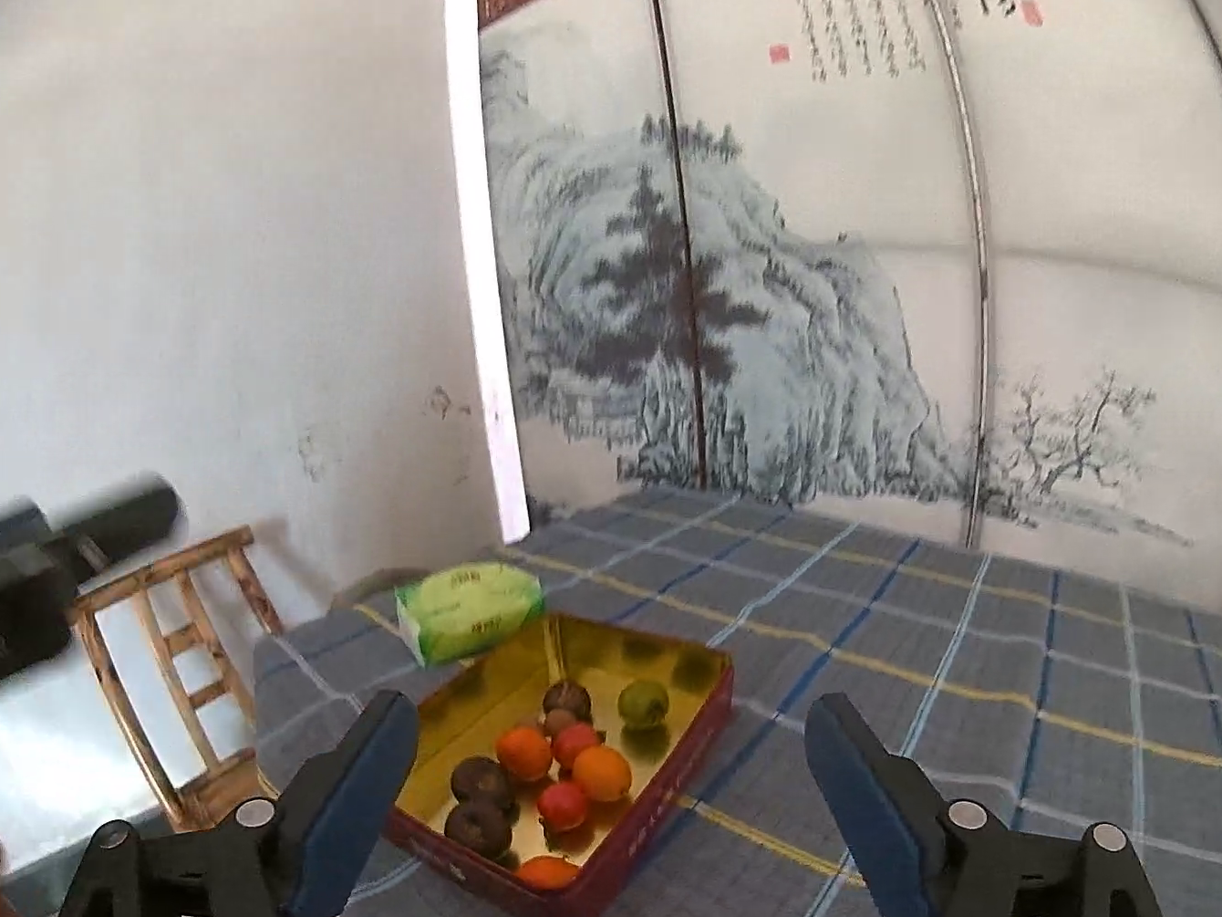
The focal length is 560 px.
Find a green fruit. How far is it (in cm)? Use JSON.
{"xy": [644, 701], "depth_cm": 39.3}
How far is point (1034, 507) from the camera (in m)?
0.66
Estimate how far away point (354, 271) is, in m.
1.00
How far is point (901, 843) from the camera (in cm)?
6.6
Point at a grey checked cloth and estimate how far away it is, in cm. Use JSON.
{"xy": [1064, 701], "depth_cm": 34.6}
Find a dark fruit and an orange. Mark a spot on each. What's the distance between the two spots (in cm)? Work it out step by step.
Dark fruit: pixel (477, 825), depth ≈ 29.1 cm
Orange: pixel (522, 751), depth ≈ 34.7 cm
Offset in the image plane ≈ 3.4 cm
Depth offset = 34.7 - 29.1 = 5.6 cm
Distance = √(offset in the image plane² + depth offset²) = √(3.4² + 5.6²) = 6.6 cm
